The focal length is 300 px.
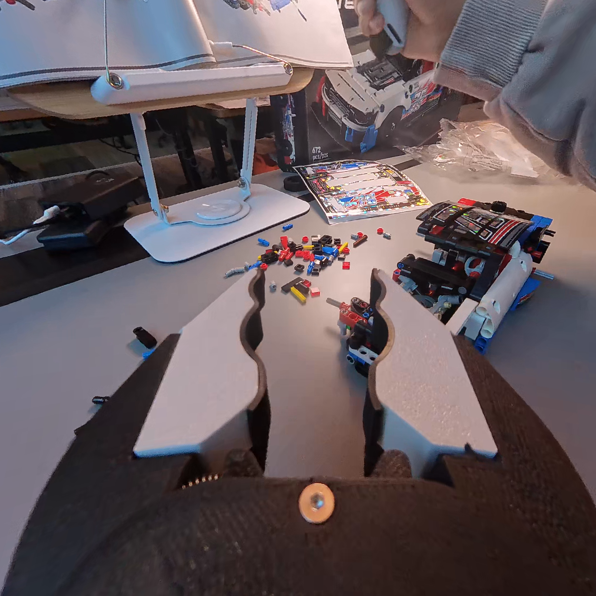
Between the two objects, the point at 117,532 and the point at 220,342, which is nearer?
the point at 117,532

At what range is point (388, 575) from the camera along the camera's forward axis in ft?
0.136

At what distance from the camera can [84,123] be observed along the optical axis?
1.368 m

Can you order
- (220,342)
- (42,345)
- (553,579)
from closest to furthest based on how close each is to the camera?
(553,579) < (220,342) < (42,345)

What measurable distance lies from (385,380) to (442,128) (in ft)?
2.209

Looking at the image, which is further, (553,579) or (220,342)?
(220,342)

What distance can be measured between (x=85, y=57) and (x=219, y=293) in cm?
21.2

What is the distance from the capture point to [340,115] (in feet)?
1.734

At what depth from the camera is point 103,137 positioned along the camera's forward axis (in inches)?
55.06

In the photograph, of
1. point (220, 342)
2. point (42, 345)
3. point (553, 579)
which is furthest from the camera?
point (42, 345)

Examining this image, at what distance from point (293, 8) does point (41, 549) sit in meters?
0.505

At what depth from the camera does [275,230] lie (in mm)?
396

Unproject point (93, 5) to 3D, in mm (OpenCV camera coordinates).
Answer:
(-161, -233, 251)

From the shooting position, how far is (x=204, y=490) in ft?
0.173

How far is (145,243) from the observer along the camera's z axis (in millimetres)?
379

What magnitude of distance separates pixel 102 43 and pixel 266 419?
1.084ft

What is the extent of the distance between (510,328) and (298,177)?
0.403 m

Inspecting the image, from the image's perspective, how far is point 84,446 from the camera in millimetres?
65

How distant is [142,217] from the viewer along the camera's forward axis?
44.3 centimetres

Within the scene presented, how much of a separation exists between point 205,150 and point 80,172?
1.250m

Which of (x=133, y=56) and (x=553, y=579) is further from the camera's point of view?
(x=133, y=56)

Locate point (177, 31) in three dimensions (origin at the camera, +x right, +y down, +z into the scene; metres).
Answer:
(-0.107, -0.241, 0.280)

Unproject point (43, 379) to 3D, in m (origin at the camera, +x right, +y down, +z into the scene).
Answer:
(-0.183, 0.060, 0.231)
